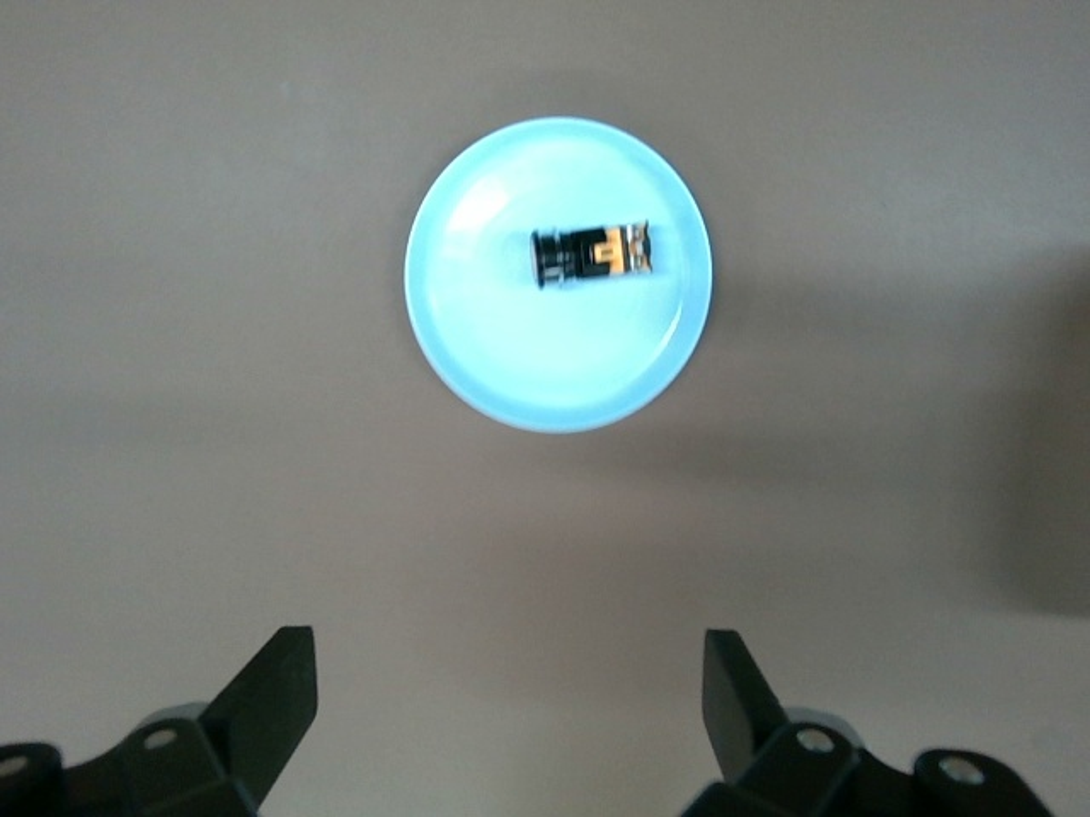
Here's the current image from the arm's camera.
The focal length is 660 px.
the blue plate width (real):
7 in
distance camera to the orange switch:
15 in
